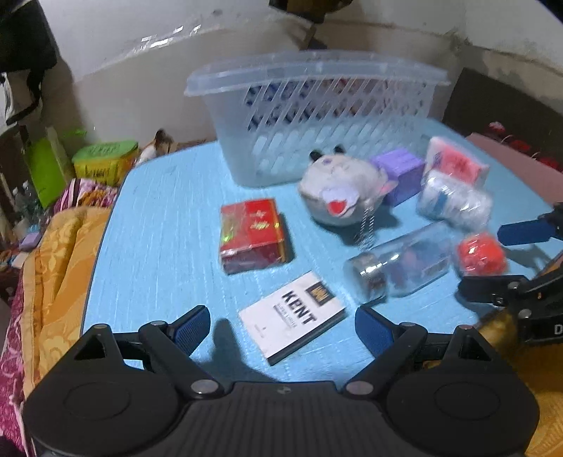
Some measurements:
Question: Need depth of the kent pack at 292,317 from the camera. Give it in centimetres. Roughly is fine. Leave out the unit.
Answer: 15

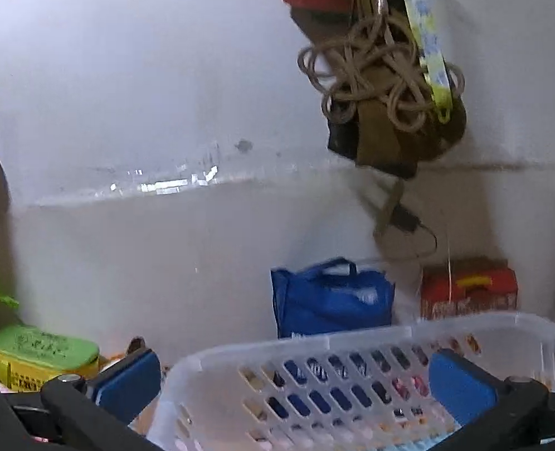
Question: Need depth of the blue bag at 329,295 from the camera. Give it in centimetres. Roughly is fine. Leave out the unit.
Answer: 85

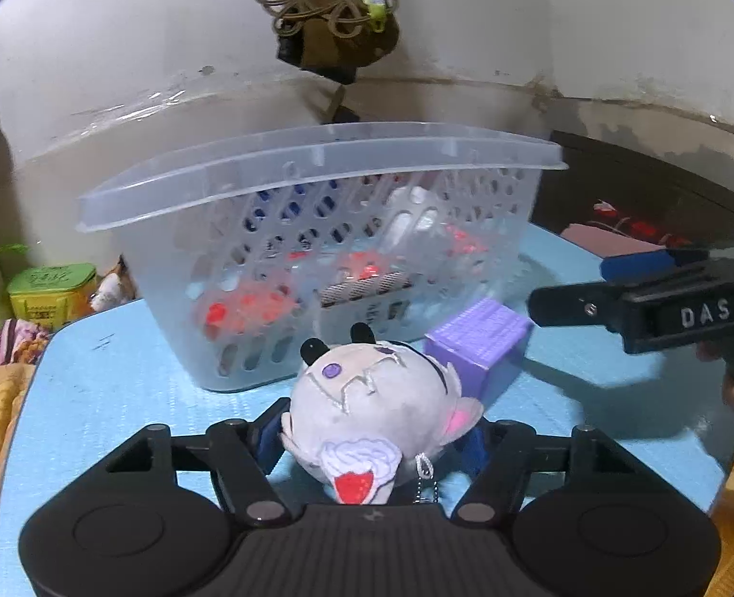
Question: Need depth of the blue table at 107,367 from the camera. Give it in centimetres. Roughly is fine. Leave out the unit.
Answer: 22

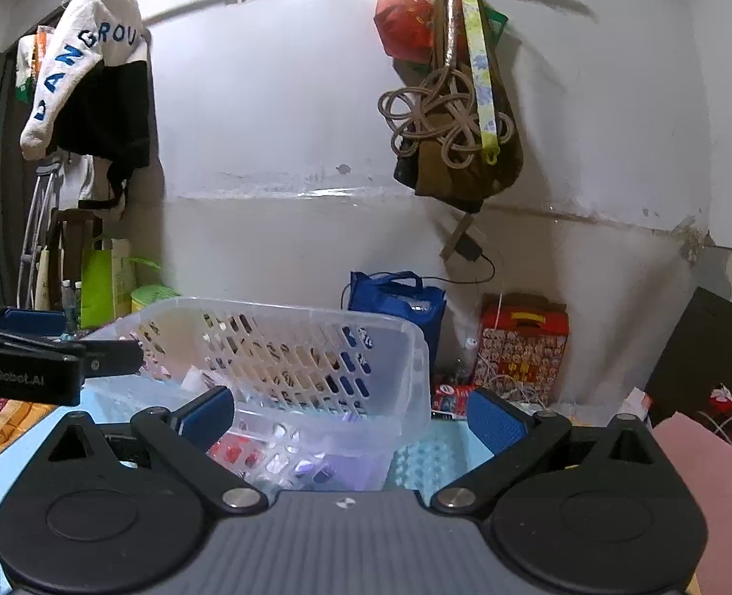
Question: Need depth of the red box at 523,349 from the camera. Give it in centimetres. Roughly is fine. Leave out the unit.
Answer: 96

